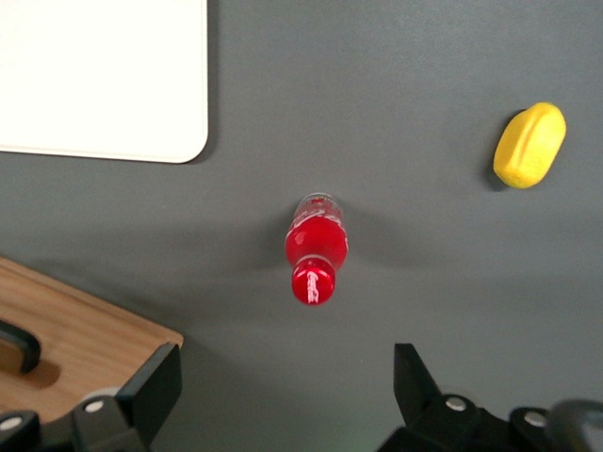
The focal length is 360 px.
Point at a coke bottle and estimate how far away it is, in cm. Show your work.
Location: (317, 239)
Opposite edges: (285, 249), (347, 249)
Size in the image = 347 - 285 = 62 px
Physical size ~ 4.8 cm
Distance from the camera = focal length * physical size / size in the image = 360 * 4.8 / 62 = 27.9 cm
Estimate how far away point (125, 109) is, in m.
0.374
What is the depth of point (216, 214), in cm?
40.4
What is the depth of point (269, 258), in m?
0.416
